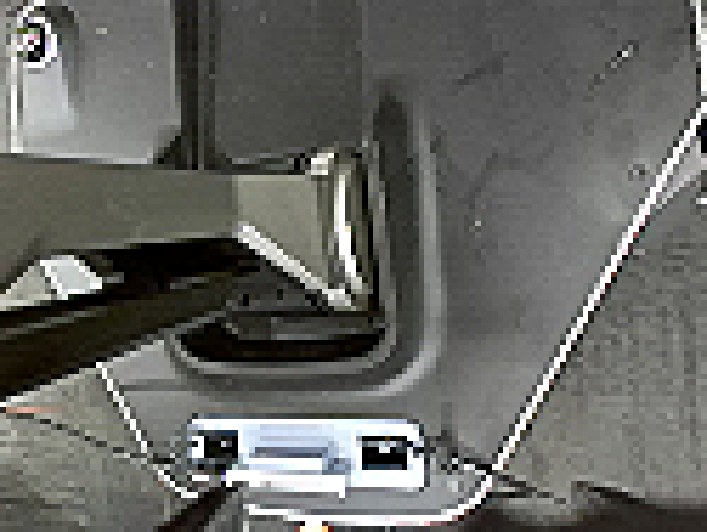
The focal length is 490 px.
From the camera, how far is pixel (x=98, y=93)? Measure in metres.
The range from the camera to pixel (x=98, y=93) is 0.508 metres.
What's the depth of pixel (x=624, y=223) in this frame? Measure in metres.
From the lens, pixel (x=624, y=223) is about 0.356 metres away.
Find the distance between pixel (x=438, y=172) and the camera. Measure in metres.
Pixel (x=438, y=172) is at a depth of 0.397 metres.
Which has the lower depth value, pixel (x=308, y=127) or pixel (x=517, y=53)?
Comparing pixel (x=308, y=127) with pixel (x=517, y=53), the nearer to the camera is pixel (x=517, y=53).
